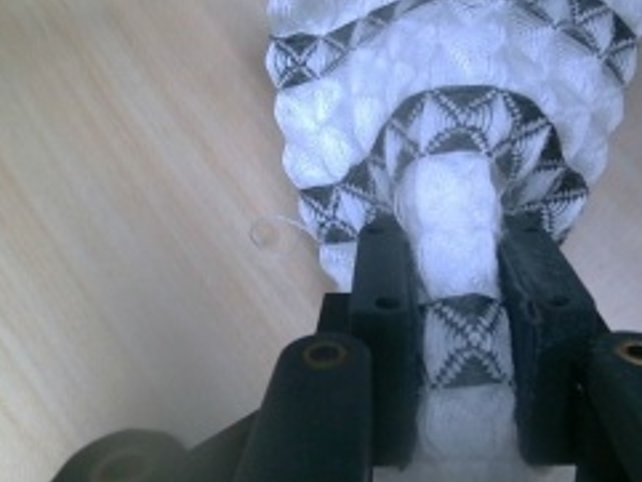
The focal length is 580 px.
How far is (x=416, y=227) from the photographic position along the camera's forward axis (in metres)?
0.09

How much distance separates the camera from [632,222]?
0.427ft

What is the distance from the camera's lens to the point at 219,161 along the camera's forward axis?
0.509 ft

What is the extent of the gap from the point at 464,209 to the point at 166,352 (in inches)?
3.50

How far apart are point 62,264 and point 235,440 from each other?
0.340ft

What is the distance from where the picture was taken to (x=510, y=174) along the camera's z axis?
0.297ft

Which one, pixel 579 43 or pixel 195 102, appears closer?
pixel 579 43

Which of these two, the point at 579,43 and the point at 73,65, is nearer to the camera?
the point at 579,43

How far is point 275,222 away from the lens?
14.8cm

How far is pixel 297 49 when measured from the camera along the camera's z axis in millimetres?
110

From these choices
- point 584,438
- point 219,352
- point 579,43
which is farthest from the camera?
point 219,352

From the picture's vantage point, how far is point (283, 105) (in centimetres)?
10.7

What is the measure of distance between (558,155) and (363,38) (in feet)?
0.13

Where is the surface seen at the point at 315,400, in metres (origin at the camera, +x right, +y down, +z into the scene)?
(0.000, 0.017, 0.062)

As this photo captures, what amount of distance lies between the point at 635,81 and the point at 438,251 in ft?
0.31

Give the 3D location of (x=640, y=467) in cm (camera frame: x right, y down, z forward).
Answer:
(3.1, 2.2, 5.4)

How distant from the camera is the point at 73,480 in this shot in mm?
59
